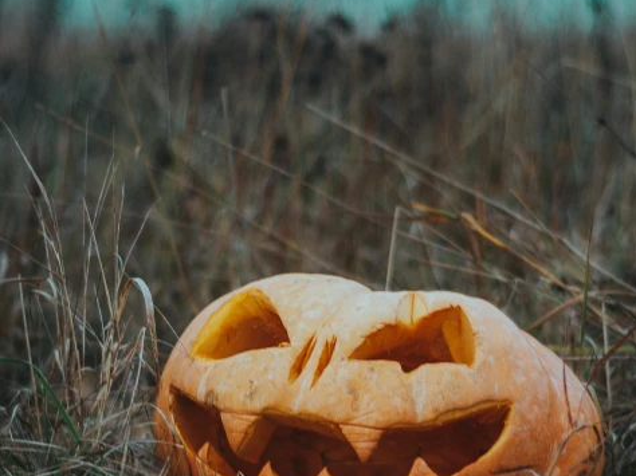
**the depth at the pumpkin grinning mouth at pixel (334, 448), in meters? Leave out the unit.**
1.046

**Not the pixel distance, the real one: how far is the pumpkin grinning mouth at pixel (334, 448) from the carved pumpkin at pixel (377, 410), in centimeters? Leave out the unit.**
8.0

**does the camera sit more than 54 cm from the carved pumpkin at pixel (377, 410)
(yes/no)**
yes

